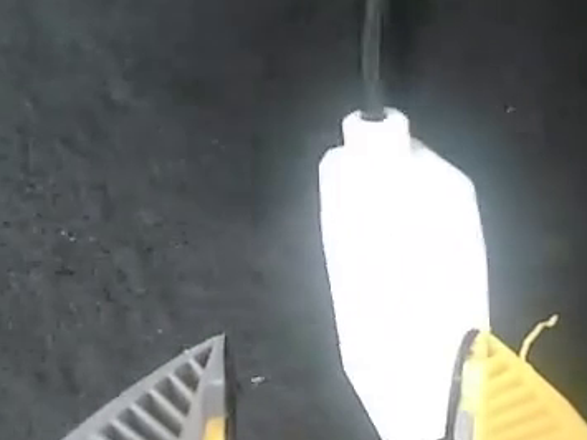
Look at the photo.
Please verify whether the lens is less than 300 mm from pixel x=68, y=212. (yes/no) yes
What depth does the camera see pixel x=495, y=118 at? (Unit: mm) 133
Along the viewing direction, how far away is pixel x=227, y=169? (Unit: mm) 136
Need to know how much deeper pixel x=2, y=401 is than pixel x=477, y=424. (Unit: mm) 54
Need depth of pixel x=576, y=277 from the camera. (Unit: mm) 146
